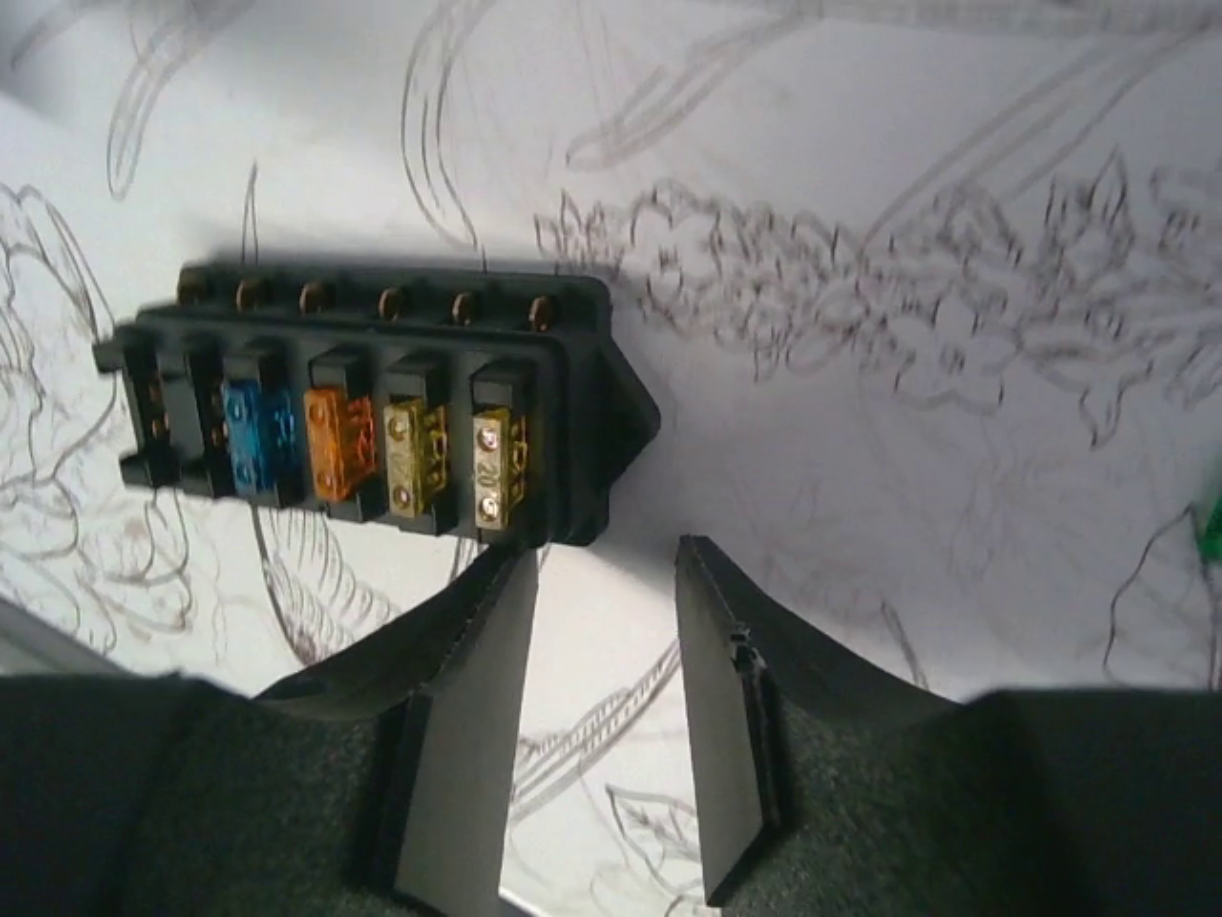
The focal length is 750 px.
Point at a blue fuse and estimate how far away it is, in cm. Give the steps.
Position in the image: (260, 425)
Opposite edges: (254, 382), (269, 490)
Apparent size = √((269 - 254)² + (490 - 382)²) = 109 px
Physical size ≈ 2.0 cm
Distance = focal length × physical size / apparent size = 750 × 2.0 / 109 = 13.8 cm
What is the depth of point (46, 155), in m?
0.17
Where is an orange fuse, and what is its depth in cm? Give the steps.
Position in the image: (337, 421)
Opposite edges: (336, 388), (346, 497)
Apparent size = √((346 - 336)² + (497 - 388)²) = 109 px
Physical size ≈ 1.9 cm
Distance = focal length × physical size / apparent size = 750 × 1.9 / 109 = 13.1 cm
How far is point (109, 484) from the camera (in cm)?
19.8
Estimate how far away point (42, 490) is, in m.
0.21
